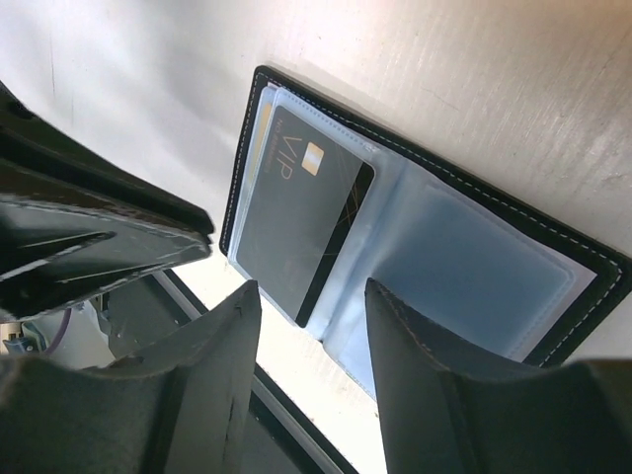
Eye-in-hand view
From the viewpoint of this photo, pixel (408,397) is 0.083 m away.
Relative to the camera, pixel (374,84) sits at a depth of 0.140 m.
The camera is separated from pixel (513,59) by 0.110 m.
